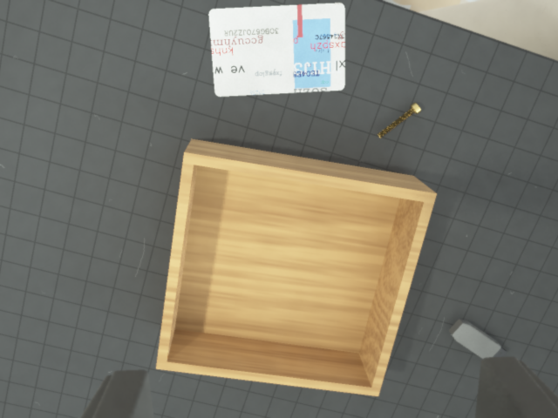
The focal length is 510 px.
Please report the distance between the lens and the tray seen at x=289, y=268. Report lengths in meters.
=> About 0.374 metres.
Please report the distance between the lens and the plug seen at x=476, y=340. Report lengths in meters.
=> About 0.396 metres.
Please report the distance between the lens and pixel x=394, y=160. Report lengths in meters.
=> About 0.357 metres.
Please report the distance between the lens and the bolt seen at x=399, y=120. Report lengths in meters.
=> About 0.344 metres.
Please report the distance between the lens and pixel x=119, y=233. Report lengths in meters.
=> About 0.360 metres.
